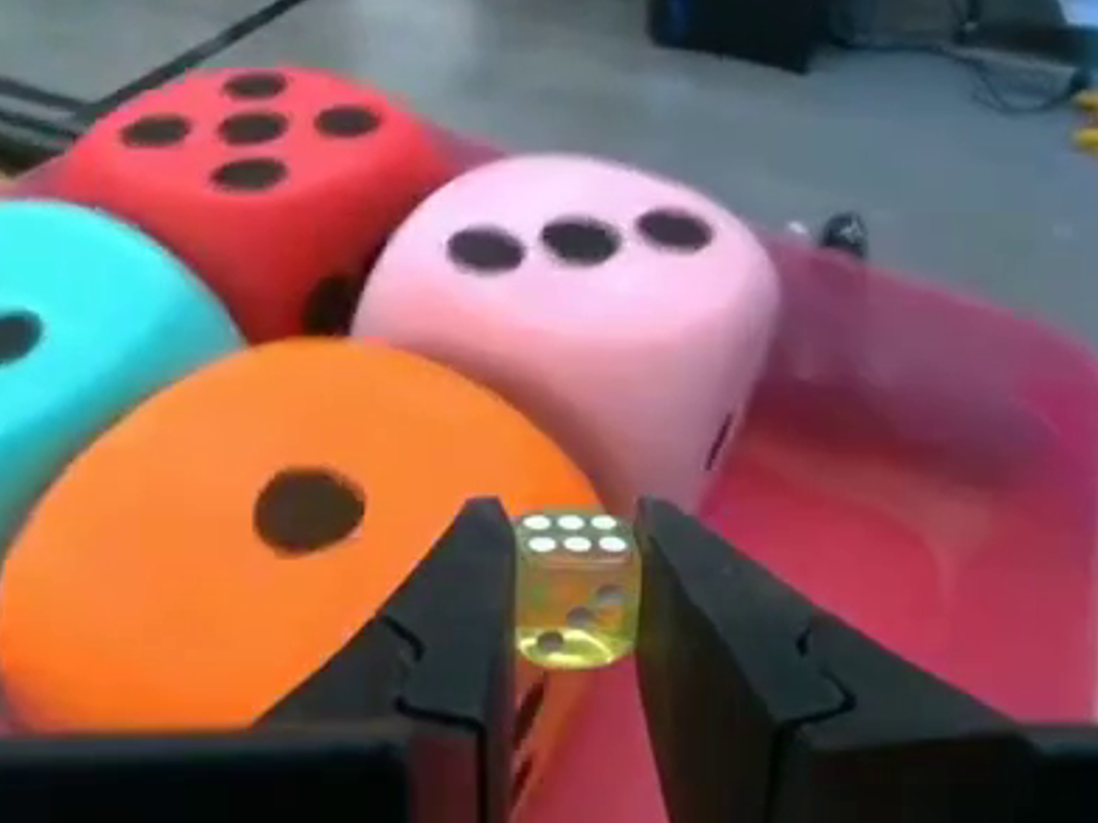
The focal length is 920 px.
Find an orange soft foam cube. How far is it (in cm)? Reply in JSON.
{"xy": [233, 575], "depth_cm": 12.5}
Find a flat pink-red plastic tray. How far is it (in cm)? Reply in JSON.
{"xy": [948, 463], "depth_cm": 24.1}
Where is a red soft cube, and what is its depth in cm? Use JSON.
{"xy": [242, 155], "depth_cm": 20.7}
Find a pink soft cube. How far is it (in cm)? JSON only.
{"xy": [570, 281], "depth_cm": 17.5}
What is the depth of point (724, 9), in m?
2.406
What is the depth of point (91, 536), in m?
0.130
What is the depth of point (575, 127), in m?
2.179
